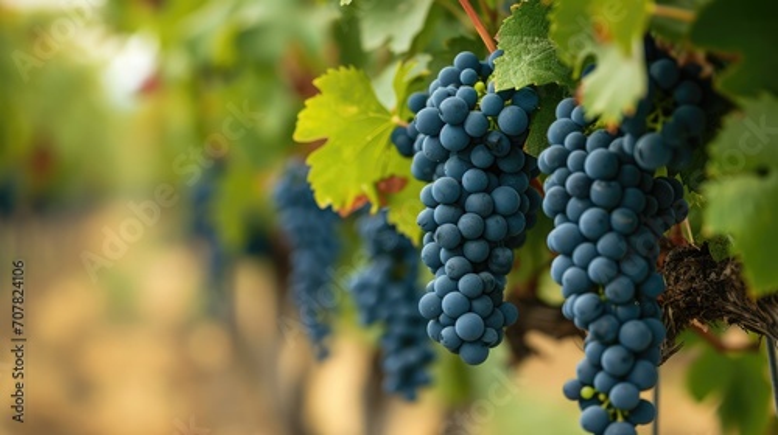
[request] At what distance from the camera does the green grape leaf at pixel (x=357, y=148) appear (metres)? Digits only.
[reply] 0.786
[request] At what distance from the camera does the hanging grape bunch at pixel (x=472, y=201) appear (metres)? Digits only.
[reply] 0.661
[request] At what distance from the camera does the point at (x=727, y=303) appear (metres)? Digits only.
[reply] 0.675
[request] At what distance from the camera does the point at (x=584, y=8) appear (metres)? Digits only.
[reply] 0.610
